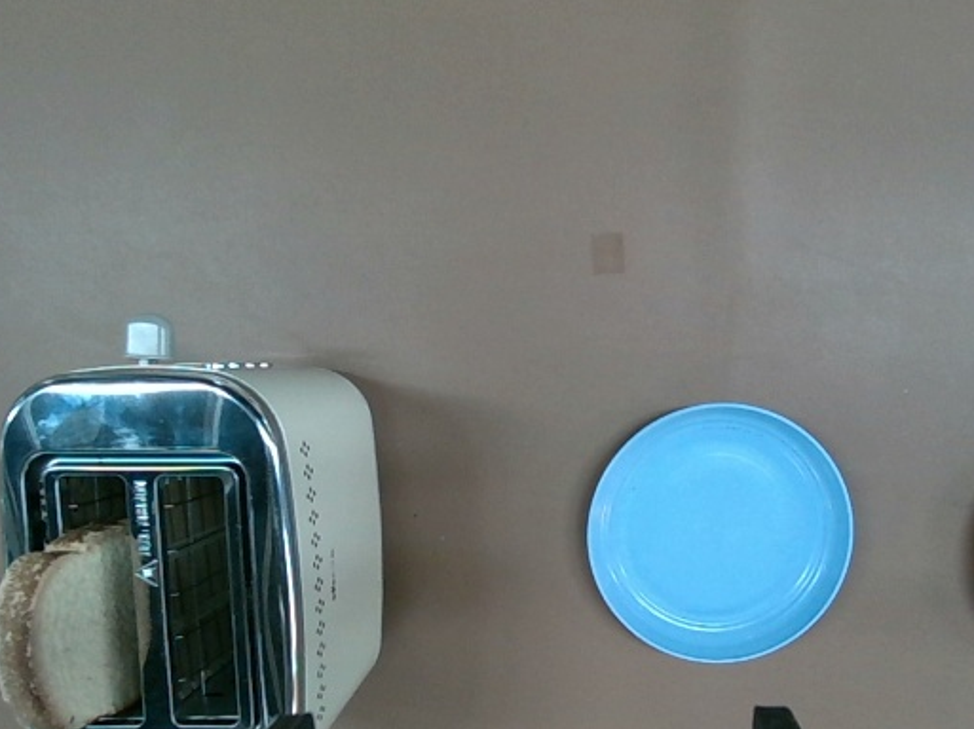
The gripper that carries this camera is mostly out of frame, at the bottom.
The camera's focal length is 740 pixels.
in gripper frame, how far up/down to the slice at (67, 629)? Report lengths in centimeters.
4.5 centimeters down.

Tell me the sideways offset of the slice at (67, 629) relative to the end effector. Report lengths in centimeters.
25.0 centimeters left.

